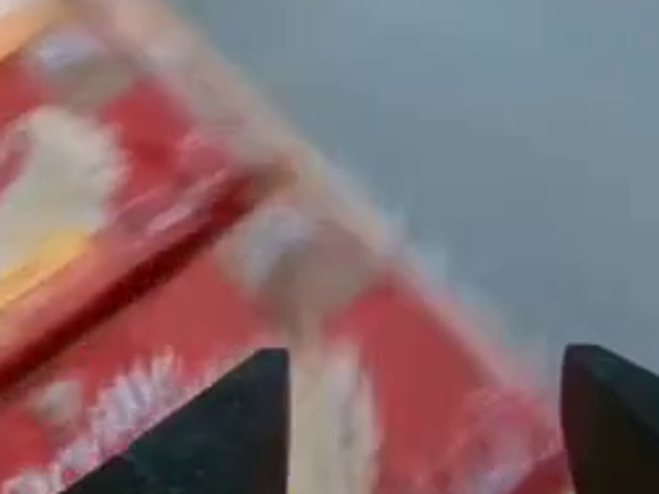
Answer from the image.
Looking at this photo, what's the depth of the point at (x=393, y=385) in cm? Digits only.
18.1
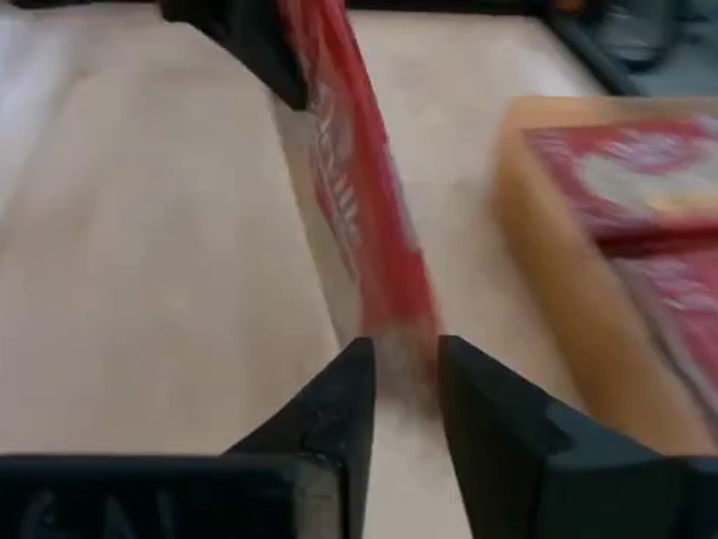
Looking at this photo, what's the depth of the point at (x=20, y=310) in cm? Digits only.
25.3
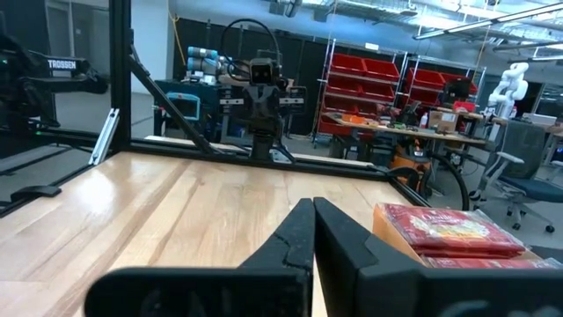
Looking at this photo, what's the depth of the point at (x=167, y=84) in cm? Digits only.
260.4
